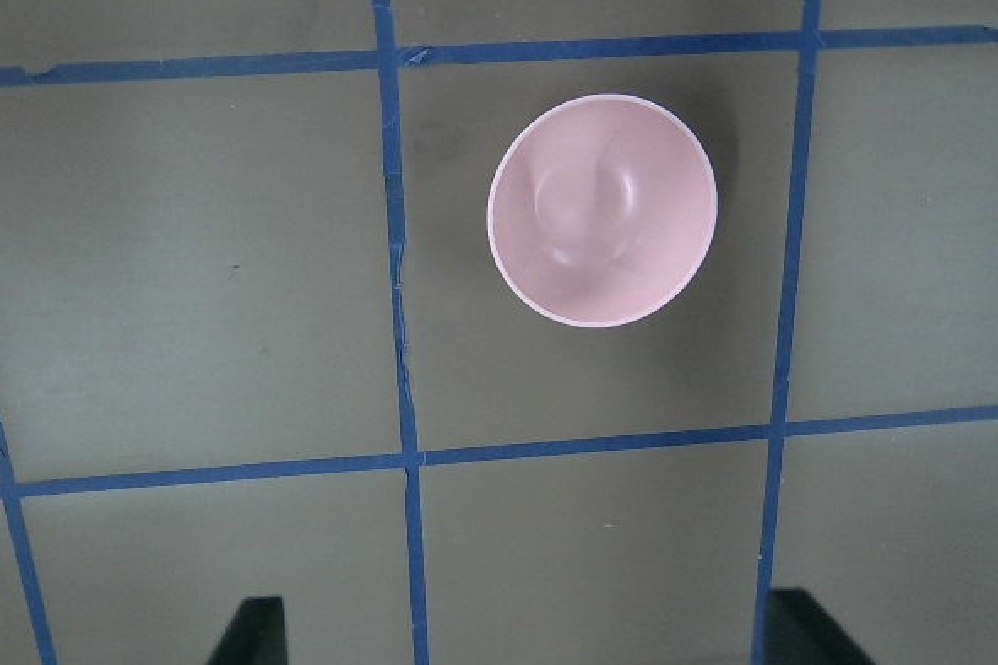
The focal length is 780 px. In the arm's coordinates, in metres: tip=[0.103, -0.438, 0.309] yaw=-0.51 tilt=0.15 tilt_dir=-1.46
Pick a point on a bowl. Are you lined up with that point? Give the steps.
Bowl: pixel (602, 201)
Where the gripper would land: (438, 311)
Offset right in the picture ≈ 0.096 m
Offset up in the picture ≈ 0.063 m
Picture right, in the arm's axes = (cos(yaw), sin(yaw)) = (cos(-0.51), sin(-0.51)) = (0.873, -0.488)
Picture up, in the arm's axes = (-sin(yaw), cos(yaw)) = (0.488, 0.873)
Move = offset right × picture right + offset up × picture up = 0.096 × (0.873, -0.488) + 0.063 × (0.488, 0.873) = (0.115, 0.008) m
Goal = tip + move = (0.103, -0.438) + (0.115, 0.008) = (0.218, -0.430) m
Distance to move = √(0.115² + 0.008²) = 0.115 m
Lined up (within 0.02 m)? 0.115 ≥ 0.02, so no
